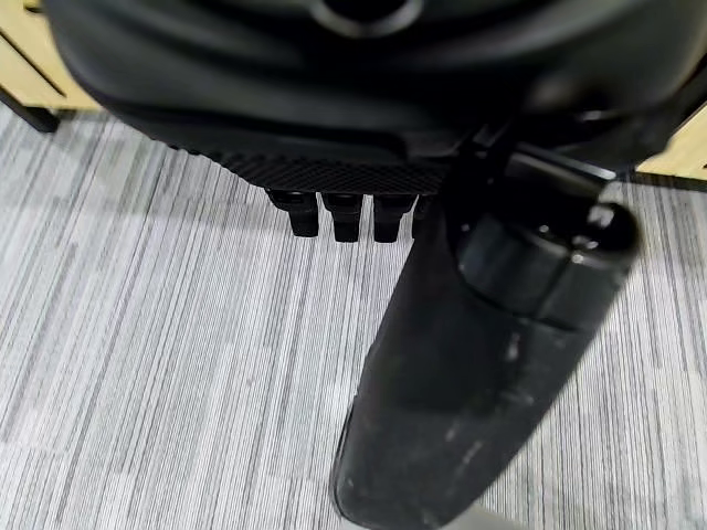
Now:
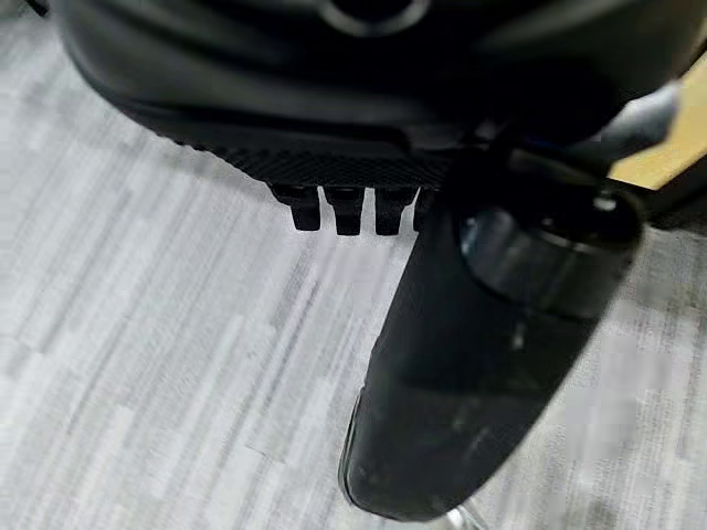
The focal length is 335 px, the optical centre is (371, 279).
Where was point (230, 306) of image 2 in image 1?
[215, 337]
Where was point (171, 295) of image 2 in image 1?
[145, 340]
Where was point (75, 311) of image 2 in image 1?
[33, 385]
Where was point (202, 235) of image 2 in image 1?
[165, 270]
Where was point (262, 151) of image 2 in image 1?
on the gripper
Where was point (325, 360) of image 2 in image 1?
[330, 367]
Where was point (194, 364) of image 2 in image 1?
[191, 407]
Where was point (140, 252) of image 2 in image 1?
[95, 302]
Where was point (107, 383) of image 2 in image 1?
[93, 454]
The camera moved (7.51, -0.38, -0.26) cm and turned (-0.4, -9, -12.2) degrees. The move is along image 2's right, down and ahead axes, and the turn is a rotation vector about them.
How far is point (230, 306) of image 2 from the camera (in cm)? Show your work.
In image 1: (215, 337)
Lens distortion: small
With the camera's turn undone = (215, 337) rotated by (0.4, 9, 12.2) degrees = (267, 304)
Shift in x = 267 - 230 = 37 px
Pixels from centre = 267 - 371 = -104 px
Depth = (focal length * move right - pixels from centre * move ahead) / shift = (335 * 7.51 - (-104) * (-0.26)) / 37 = (2515.85 - 27.04) / 37 = 2488.81 / 37 = 67.3 cm
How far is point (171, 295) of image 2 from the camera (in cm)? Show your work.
In image 1: (145, 340)
Lens distortion: small
With the camera's turn undone = (145, 340) rotated by (0.4, 9, 12.2) degrees = (208, 293)
Shift in x = 208 - 171 = 37 px
Pixels from centre = 208 - 371 = -163 px
Depth = (focal length * move right - pixels from centre * move ahead) / shift = (335 * 7.51 - (-163) * (-0.26)) / 37 = (2515.85 - 42.38) / 37 = 2473.47 / 37 = 66.9 cm
